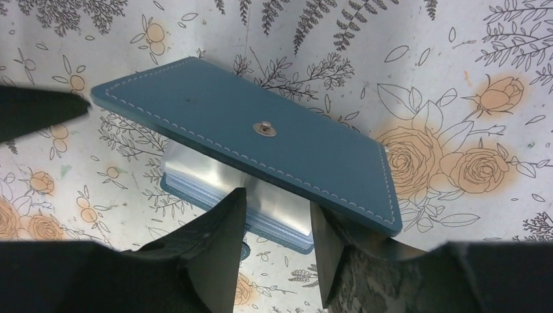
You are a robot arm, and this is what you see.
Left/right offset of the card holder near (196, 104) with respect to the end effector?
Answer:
3.0 centimetres left
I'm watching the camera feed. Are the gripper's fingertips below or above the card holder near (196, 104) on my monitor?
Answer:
below
